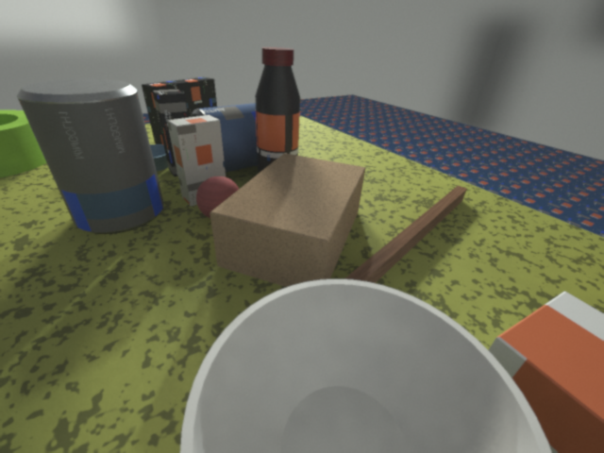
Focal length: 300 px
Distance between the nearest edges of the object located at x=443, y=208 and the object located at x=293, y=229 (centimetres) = 0.8
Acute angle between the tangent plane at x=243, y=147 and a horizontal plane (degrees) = 89
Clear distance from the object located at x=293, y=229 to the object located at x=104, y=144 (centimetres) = 8.5
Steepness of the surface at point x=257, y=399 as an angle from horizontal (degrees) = 42
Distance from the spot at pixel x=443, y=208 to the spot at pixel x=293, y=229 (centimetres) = 17.4
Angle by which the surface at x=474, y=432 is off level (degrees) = 57
